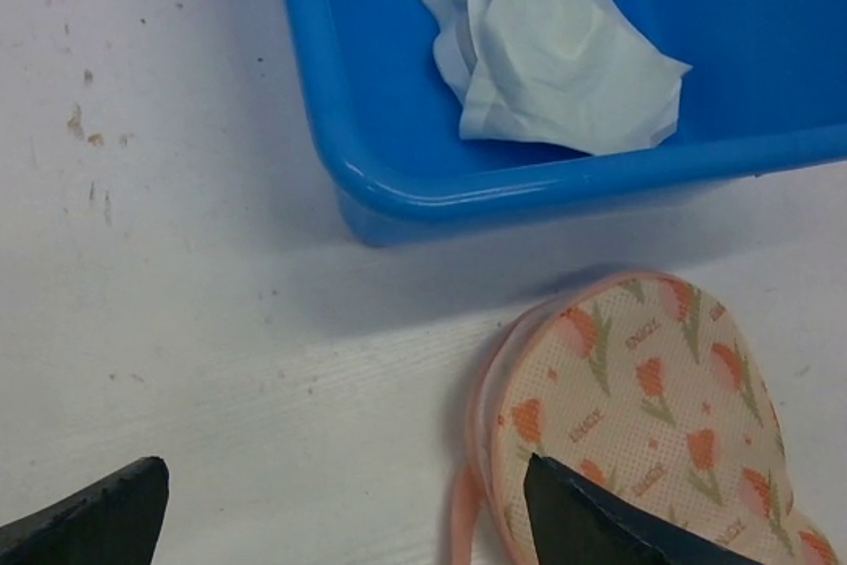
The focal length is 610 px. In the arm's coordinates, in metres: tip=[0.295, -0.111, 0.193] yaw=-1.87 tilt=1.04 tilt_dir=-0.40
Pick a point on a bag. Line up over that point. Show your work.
Bag: at (661, 404)
Spot straight below the gripper: (309, 473)
Error right in the image ≈ 0.189 m
Error up in the image ≈ 0.038 m
Image right, in the arm's axes = (cos(yaw), sin(yaw)) = (cos(-1.87), sin(-1.87)) = (-0.295, -0.956)
Image up, in the arm's axes = (-sin(yaw), cos(yaw)) = (0.956, -0.295)
Move = error right × image right + error up × image up = 0.189 × (-0.295, -0.956) + 0.038 × (0.956, -0.295) = (-0.019, -0.192) m
Goal = tip + move = (0.295, -0.111) + (-0.019, -0.192) = (0.276, -0.303) m
Distance to move = √((-0.019)² + (-0.192)²) = 0.193 m
Lined up before the move (within 0.02 m)? 0.193 ≥ 0.02, so no
